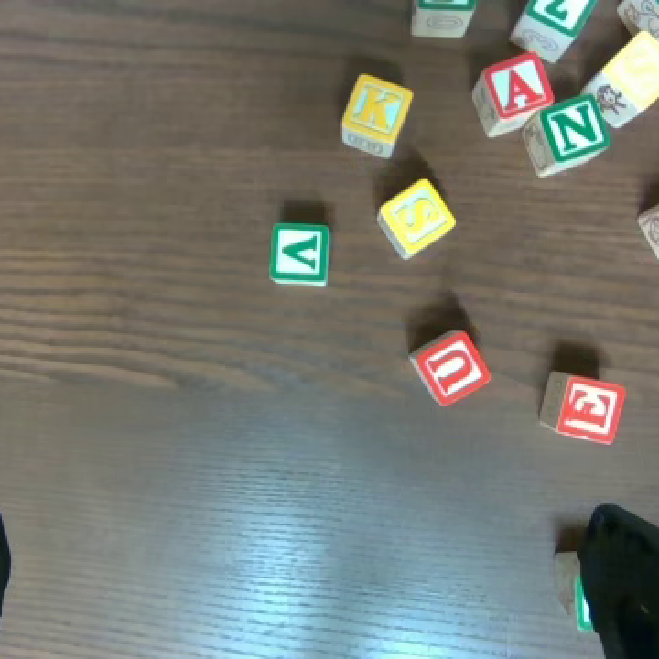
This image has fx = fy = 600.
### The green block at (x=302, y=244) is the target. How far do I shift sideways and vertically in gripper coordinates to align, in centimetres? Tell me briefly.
Shift 0.8 centimetres to the right and 2.7 centimetres down.

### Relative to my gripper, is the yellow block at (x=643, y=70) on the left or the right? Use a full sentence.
The lateral correction needed for the yellow block at (x=643, y=70) is to the right.

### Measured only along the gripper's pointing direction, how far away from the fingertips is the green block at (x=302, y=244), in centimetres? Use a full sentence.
For the fingertips to be even with the green block at (x=302, y=244), the arm must advance 23.4 centimetres.

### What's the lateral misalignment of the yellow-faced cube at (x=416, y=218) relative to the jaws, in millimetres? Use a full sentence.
The off-center distance of the yellow-faced cube at (x=416, y=218) from the gripper centerline is 67 millimetres to the right.

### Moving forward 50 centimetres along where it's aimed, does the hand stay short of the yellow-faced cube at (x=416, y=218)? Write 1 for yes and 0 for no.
0

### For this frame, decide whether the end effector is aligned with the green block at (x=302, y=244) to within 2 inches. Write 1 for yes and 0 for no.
1

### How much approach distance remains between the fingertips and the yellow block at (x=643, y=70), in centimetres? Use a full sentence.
The along-axis distance from the fingertips to the yellow block at (x=643, y=70) works out to 25.8 centimetres.

